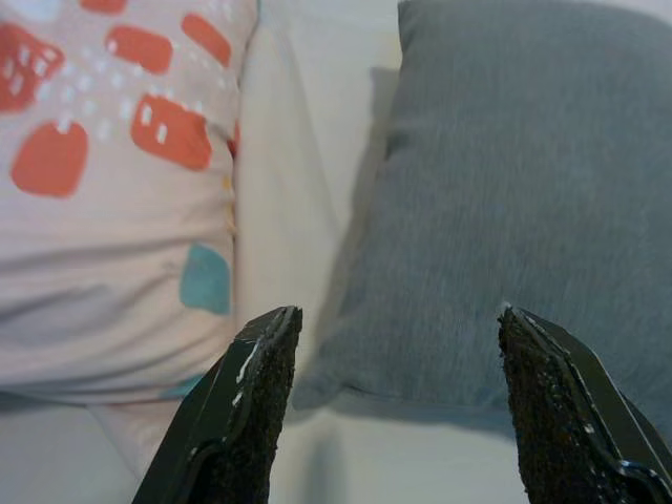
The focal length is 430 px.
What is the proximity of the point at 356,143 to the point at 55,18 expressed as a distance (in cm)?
27.7

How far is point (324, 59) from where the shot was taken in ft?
1.776

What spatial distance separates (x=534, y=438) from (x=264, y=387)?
0.056 metres

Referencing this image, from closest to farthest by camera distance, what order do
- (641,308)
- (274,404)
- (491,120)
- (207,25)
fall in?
1. (274,404)
2. (641,308)
3. (491,120)
4. (207,25)

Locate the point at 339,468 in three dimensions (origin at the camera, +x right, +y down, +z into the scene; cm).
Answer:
(0.0, 13.3, 26.5)

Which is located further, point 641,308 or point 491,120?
point 491,120

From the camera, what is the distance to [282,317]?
10.7cm

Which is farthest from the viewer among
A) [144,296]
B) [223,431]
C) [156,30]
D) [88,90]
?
[156,30]

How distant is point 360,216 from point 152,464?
0.318m

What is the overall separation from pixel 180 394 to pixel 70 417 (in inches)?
3.75

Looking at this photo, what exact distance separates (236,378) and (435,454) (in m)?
0.215

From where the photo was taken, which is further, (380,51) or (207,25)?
(380,51)

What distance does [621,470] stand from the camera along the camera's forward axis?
0.203 feet

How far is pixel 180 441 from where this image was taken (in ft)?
0.223

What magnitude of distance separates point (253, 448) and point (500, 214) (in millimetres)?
171

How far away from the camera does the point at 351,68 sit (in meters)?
0.519

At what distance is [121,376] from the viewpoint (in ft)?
0.923

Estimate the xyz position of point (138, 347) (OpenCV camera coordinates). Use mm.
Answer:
(-130, 61, 276)

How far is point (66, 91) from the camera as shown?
0.308m

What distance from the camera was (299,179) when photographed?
1.360ft

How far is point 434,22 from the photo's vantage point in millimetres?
350

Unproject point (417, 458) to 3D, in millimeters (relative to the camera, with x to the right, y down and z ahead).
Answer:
(47, 123, 258)

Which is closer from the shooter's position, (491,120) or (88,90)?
(491,120)
